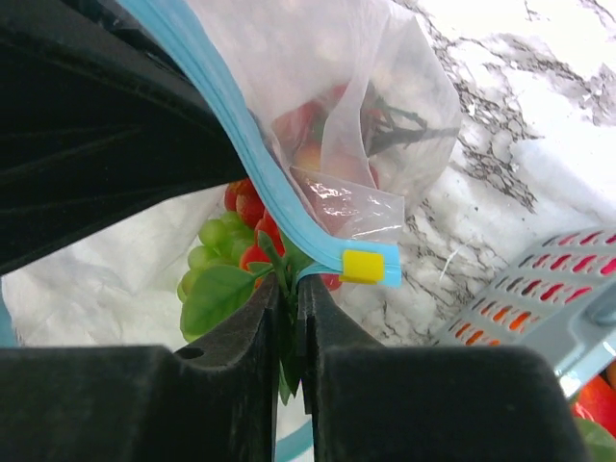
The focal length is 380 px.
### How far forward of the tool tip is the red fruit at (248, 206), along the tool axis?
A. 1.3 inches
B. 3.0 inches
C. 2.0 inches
C

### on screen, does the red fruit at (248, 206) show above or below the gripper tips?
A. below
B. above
B

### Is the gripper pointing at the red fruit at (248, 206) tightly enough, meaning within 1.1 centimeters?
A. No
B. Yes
A

